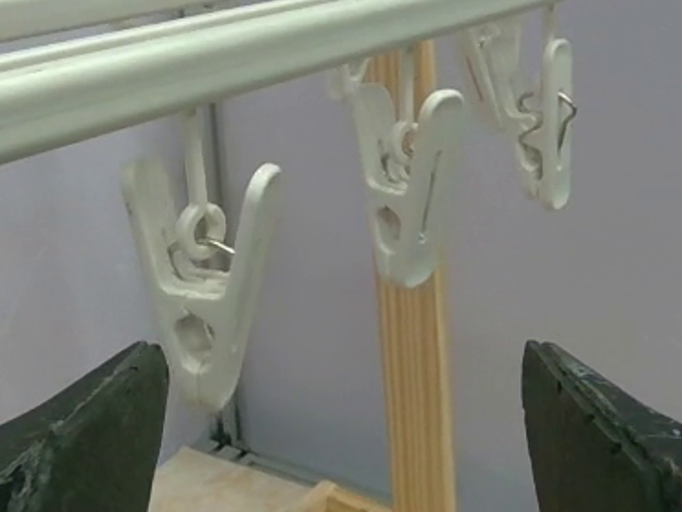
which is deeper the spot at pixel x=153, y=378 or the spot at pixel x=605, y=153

The spot at pixel x=605, y=153.

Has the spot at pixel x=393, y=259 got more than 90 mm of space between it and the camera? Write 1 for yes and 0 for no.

1

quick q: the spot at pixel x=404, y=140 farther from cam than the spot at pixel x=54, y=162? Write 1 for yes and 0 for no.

0

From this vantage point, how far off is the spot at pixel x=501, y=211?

~658 mm.

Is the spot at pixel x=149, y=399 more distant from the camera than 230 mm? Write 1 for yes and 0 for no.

0

